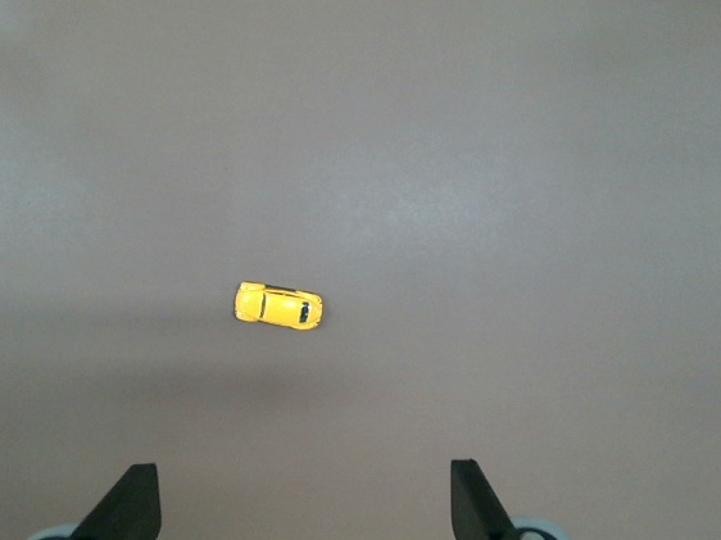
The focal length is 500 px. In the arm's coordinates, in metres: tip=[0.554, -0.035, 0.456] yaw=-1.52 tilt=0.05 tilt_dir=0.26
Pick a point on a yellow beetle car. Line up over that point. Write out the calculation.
Yellow beetle car: pixel (280, 305)
Where the gripper would land: (331, 313)
Gap right in the picture ~ -0.059 m
Gap up in the picture ~ 0.013 m
Picture right, in the arm's axes = (cos(yaw), sin(yaw)) = (cos(-1.52), sin(-1.52)) = (0.051, -0.999)
Picture up, in the arm's axes = (-sin(yaw), cos(yaw)) = (0.999, 0.051)
Move = gap right * picture right + gap up * picture up = -0.059 * (0.051, -0.999) + 0.013 * (0.999, 0.051) = (0.010, 0.060) m
Goal = tip + move = (0.554, -0.035) + (0.010, 0.060) = (0.564, 0.025) m
Distance to move = sqrt(0.010**2 + 0.060**2) = 0.061 m
Lined up before moving (within 0.02 m)? 0.061 >= 0.02, so no
